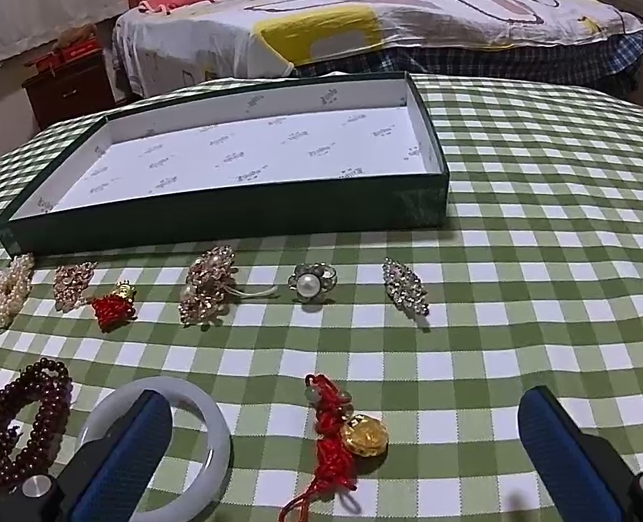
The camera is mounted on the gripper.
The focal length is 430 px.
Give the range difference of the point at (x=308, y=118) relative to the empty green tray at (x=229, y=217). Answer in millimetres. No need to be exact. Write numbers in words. one hundred forty-eight millimetres
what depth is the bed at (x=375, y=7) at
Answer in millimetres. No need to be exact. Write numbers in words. six hundred forty millimetres
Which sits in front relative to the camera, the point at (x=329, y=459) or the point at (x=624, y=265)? the point at (x=329, y=459)
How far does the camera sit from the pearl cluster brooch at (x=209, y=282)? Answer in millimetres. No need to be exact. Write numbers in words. two hundred twelve millimetres
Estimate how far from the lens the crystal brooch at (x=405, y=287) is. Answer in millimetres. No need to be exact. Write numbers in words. two hundred millimetres
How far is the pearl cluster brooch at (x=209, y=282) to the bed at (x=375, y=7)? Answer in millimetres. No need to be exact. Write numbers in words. six hundred thirty-seven millimetres
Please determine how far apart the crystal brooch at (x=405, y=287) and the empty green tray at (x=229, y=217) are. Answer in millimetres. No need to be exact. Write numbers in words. one hundred eleven millimetres
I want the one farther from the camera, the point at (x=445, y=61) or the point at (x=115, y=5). the point at (x=115, y=5)
